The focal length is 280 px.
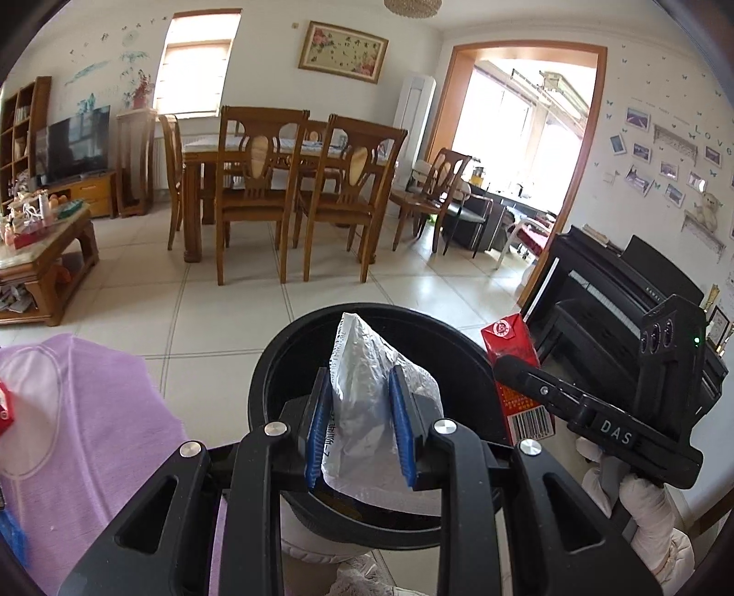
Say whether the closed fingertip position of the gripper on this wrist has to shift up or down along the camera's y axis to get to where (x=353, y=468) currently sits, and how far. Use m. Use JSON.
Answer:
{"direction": "down", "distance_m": 0.032}

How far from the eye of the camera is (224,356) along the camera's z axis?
1.143 metres

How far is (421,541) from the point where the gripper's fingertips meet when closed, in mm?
129

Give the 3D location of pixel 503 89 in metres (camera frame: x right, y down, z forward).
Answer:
(2.177, -3.318, 2.961)

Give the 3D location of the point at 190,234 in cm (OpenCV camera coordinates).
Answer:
(-112.1, -47.6, 158.9)

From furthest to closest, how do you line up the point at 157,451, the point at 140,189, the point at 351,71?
the point at 351,71 > the point at 140,189 > the point at 157,451

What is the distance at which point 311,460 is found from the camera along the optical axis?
7.2cm

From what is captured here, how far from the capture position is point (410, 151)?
305.9 cm

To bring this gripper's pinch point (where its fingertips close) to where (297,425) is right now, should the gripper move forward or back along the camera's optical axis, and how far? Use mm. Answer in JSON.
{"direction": "back", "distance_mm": 48}

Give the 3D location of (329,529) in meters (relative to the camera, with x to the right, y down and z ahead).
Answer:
(-0.020, 0.141, 0.138)

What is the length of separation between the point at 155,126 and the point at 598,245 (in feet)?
13.030

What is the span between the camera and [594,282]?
1.122 meters

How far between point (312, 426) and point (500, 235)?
368.3 centimetres

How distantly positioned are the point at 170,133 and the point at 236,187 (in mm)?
712

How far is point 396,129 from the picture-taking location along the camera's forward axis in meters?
1.292

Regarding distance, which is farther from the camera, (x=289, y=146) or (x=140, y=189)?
(x=140, y=189)

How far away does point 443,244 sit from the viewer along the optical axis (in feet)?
9.761

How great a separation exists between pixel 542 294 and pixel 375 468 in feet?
6.383

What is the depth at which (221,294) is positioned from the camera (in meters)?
1.487

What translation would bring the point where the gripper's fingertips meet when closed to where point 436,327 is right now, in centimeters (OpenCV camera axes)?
(10.3, -0.7, 24.0)

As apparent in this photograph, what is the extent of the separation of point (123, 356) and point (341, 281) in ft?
5.644

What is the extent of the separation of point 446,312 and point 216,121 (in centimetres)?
312.1

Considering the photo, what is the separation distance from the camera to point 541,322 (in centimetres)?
174.1

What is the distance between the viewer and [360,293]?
6.071ft

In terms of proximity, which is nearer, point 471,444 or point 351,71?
point 471,444

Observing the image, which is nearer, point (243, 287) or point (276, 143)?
point (276, 143)

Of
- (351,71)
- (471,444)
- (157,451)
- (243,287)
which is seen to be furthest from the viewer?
(351,71)
